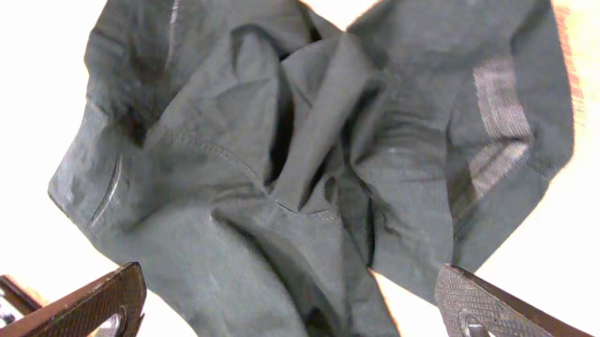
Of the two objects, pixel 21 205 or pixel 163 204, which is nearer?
pixel 163 204

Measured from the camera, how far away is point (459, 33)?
0.236 metres

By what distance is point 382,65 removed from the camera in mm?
257

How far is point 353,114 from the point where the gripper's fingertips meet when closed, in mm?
181

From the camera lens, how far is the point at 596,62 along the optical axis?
0.684 feet

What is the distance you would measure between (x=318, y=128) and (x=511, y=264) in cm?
18.5

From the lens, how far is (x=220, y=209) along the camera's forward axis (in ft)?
0.939

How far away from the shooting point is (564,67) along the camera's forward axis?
21.5 centimetres

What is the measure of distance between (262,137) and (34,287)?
19.02 inches

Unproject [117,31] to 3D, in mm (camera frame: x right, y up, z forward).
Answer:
(-202, 154, 339)

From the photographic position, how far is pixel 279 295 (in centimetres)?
26.3

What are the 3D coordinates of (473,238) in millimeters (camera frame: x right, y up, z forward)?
(143, -57, 244)

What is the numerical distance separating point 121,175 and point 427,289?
13.00 inches

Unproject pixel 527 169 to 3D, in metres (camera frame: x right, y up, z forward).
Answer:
(0.174, -0.002, 0.227)

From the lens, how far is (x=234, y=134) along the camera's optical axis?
285 mm

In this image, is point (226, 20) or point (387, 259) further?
point (226, 20)

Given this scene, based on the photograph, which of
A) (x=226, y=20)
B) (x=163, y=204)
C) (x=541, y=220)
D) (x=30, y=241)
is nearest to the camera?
(x=541, y=220)

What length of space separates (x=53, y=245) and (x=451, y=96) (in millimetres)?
553

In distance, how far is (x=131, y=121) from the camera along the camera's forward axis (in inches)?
13.34

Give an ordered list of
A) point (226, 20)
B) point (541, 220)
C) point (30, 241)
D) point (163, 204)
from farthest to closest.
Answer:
1. point (30, 241)
2. point (163, 204)
3. point (226, 20)
4. point (541, 220)

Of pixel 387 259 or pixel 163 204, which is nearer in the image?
pixel 387 259

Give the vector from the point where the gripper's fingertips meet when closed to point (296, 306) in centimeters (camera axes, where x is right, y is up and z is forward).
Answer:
(0.0, -8.5, 16.7)

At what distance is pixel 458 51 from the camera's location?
238mm

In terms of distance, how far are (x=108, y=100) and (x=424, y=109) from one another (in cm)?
33.1

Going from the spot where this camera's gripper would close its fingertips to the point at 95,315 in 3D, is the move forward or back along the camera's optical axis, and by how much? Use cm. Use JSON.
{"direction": "back", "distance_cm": 2.4}

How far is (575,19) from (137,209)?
41.6cm

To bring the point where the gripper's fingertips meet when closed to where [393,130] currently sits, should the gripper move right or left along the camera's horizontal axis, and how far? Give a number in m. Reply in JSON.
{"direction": "right", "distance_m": 0.081}
